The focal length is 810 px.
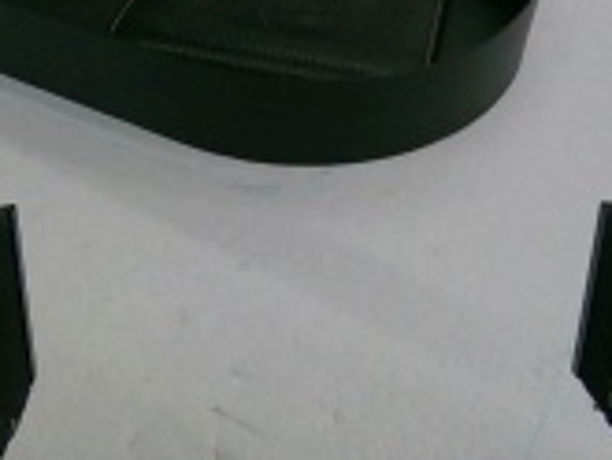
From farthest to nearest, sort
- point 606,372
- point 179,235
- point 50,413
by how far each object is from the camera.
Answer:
point 179,235
point 50,413
point 606,372

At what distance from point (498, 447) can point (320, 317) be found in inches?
1.99

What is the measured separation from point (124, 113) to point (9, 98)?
3.9cm

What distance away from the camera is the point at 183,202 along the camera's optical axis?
220mm

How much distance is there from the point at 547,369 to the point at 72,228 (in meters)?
0.124

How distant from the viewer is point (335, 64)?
9.42 inches

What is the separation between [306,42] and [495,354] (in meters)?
0.110

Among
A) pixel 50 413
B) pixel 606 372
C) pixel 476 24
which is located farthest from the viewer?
pixel 476 24

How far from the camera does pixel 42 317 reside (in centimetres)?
19.0

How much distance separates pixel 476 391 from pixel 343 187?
0.071 m

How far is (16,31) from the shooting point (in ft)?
0.774

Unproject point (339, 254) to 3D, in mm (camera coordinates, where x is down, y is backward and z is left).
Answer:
(6, -210, -8)

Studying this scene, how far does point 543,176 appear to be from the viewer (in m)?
0.234

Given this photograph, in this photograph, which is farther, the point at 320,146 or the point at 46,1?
the point at 46,1

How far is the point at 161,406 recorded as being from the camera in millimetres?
175

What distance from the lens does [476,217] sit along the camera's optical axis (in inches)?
8.74

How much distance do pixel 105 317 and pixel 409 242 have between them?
0.264 feet

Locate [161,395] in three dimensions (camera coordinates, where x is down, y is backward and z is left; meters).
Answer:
(0.037, -0.177, 0.033)

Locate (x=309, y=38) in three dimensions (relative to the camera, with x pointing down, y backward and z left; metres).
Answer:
(-0.057, -0.247, 0.000)

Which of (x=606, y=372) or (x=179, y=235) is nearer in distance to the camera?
(x=606, y=372)

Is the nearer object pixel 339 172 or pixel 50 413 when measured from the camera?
pixel 50 413

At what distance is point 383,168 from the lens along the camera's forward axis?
23.3cm

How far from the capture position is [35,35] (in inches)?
9.19
